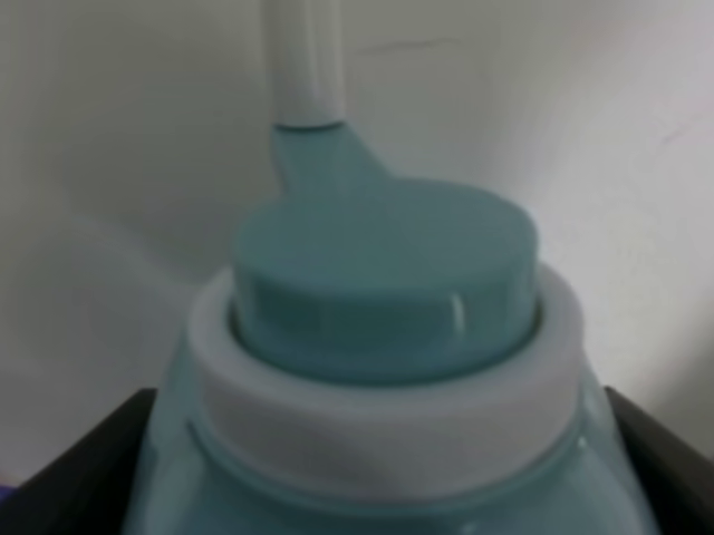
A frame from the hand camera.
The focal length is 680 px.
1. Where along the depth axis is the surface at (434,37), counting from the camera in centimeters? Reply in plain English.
Roughly 13.9 cm.
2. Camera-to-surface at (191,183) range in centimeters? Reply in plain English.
Looks like 15.1 cm.
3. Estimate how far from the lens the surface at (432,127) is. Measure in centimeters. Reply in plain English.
14.6 cm.
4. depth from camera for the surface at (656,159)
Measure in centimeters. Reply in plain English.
The surface at (656,159) sits about 14.9 cm away.
